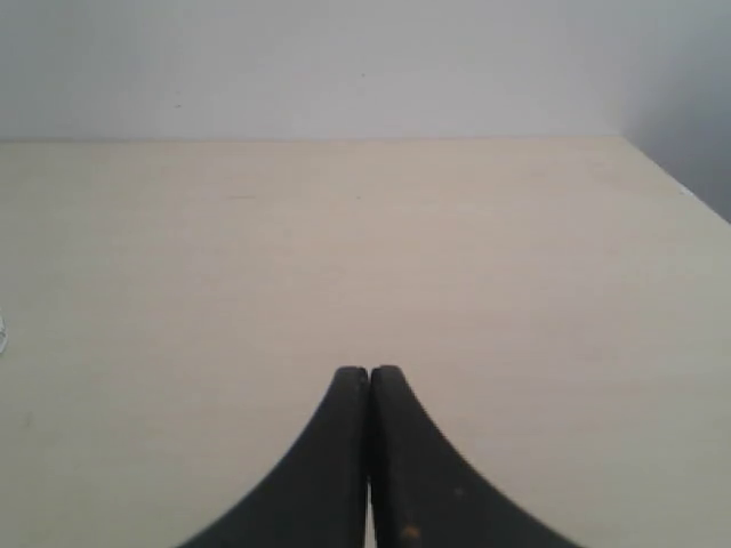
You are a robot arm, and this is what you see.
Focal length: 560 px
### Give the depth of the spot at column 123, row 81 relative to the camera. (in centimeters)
Approx. 62.4 centimeters

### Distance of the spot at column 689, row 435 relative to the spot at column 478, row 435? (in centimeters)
Approx. 12.9 centimeters

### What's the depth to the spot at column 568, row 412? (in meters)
Approx. 0.354 meters

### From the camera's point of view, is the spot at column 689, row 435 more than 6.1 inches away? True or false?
True

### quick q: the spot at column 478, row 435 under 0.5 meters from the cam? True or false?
True

